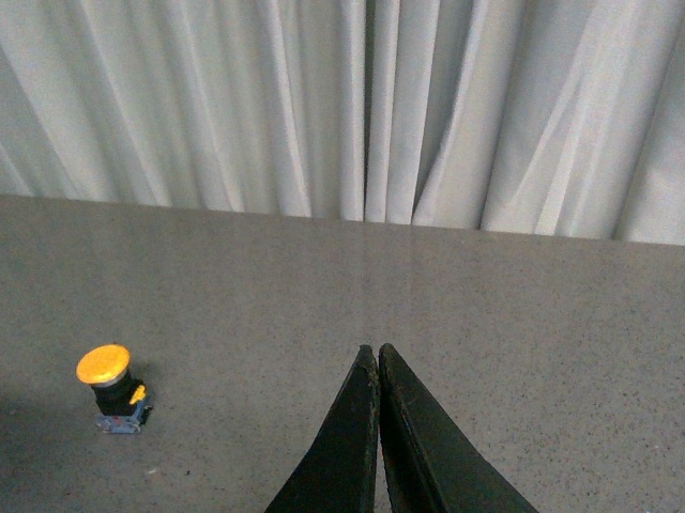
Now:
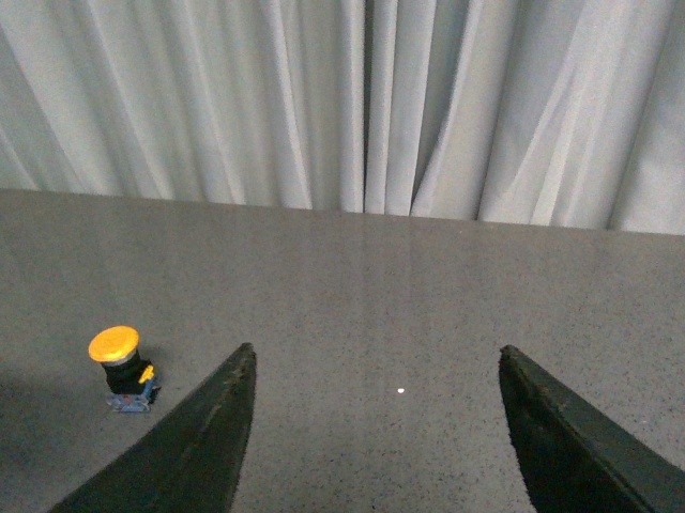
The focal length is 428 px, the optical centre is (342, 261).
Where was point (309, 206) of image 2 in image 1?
[309, 214]
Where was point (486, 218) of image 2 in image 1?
[489, 227]
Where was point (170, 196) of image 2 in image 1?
[167, 202]
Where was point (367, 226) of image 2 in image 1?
[368, 235]
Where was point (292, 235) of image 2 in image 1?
[291, 245]
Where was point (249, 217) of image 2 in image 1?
[248, 225]
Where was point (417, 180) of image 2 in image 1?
[419, 187]
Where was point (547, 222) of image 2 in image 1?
[551, 232]
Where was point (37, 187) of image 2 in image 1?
[32, 193]
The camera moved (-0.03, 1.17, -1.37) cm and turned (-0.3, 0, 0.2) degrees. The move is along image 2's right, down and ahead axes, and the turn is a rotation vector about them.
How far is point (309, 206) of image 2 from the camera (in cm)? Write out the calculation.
In image 1: (309, 214)
Lens distortion: small
Corrected for the turn = (309, 214) rotated by (0.3, 0, -0.2) degrees = (309, 212)
Parallax in y = 212 - 206 = 6 px, too small to triangulate
Depth by eye ≈ 72.1 cm
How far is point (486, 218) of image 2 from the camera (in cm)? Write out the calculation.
In image 1: (489, 227)
Lens distortion: small
Corrected for the turn = (489, 227) rotated by (0.3, 0, -0.2) degrees = (489, 224)
Parallax in y = 224 - 218 = 6 px, too small to triangulate
Depth by eye ≈ 65.4 cm
